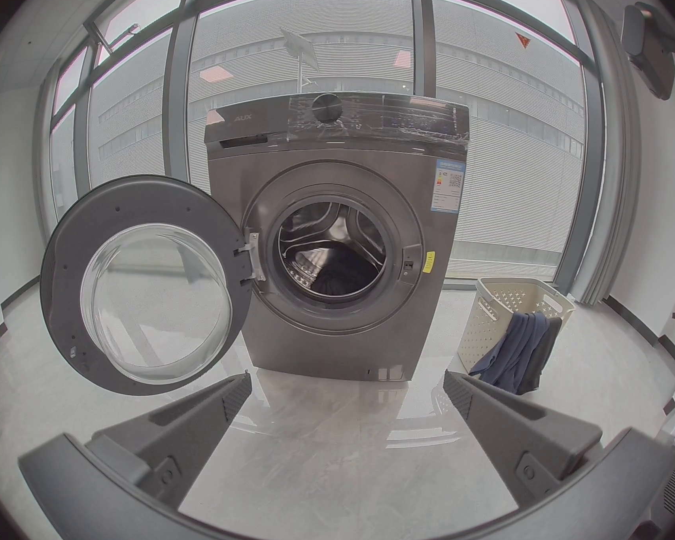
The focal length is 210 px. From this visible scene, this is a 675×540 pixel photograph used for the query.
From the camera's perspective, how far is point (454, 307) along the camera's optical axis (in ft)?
3.596

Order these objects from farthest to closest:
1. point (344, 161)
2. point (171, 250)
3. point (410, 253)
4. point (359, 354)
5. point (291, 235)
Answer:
point (291, 235) > point (359, 354) > point (410, 253) > point (344, 161) > point (171, 250)

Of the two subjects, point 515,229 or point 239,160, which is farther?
point 515,229

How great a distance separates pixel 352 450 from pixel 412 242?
23.39 inches

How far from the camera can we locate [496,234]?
118.5 centimetres

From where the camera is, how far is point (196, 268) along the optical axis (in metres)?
0.349

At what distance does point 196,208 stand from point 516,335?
85.6 cm

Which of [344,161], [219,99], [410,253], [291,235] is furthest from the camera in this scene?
[219,99]

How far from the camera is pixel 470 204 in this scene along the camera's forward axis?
3.683 ft

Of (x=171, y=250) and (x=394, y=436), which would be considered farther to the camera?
(x=394, y=436)

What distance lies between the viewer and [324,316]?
566mm

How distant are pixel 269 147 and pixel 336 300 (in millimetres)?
440

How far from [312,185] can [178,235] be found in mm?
287

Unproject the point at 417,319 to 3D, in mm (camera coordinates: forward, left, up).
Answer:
(537, -222, -138)

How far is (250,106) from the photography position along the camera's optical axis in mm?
350

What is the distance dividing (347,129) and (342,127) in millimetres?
12

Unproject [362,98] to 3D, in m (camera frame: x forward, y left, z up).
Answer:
(0.331, -0.047, 0.340)

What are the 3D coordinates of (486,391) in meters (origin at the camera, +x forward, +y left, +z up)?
(0.067, -0.063, -0.052)

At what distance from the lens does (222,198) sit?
0.450 metres

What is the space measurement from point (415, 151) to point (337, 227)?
0.412 meters

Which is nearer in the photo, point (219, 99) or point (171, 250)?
point (171, 250)

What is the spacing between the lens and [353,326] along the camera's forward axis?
574 millimetres

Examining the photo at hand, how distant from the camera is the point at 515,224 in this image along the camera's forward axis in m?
1.137
